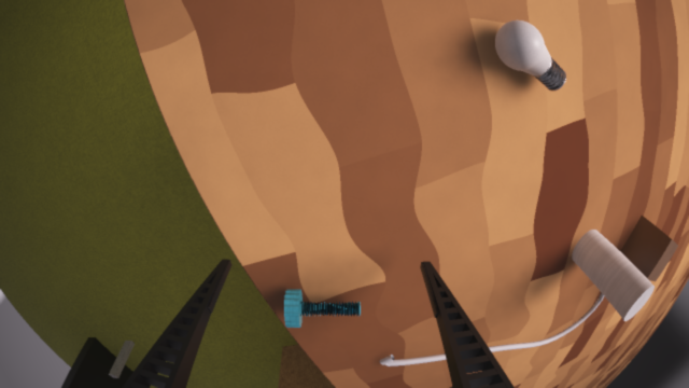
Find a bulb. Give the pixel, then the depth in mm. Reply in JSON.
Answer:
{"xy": [529, 53], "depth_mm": 89}

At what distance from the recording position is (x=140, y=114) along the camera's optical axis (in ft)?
2.533

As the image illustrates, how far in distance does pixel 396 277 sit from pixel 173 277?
4.232ft

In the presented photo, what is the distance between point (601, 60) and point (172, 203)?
1.162 metres

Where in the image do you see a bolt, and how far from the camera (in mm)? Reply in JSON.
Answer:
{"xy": [308, 308], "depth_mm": 156}

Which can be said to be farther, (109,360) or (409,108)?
(109,360)

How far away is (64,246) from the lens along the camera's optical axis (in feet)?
3.326

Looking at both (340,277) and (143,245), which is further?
(143,245)

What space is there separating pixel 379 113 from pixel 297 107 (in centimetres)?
3.7

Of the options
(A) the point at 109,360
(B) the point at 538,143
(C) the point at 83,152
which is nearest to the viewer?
(B) the point at 538,143

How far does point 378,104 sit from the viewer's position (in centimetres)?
12.0

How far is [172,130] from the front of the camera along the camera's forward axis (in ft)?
0.392

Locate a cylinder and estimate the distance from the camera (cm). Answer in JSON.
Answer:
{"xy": [613, 274], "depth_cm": 12.8}

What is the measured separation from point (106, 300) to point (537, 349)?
200.3 centimetres

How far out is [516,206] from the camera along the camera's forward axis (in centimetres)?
14.9

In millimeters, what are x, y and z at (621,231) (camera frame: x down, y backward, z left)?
(35, -170, -261)

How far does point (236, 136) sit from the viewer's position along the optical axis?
12.4 cm

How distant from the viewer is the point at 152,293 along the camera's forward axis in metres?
1.153

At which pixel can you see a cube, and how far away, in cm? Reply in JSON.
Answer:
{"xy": [647, 249], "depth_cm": 15.0}

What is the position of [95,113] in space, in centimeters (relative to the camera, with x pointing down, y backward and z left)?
(-30.8, -74.4, 95.6)

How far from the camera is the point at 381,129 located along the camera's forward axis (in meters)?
0.126
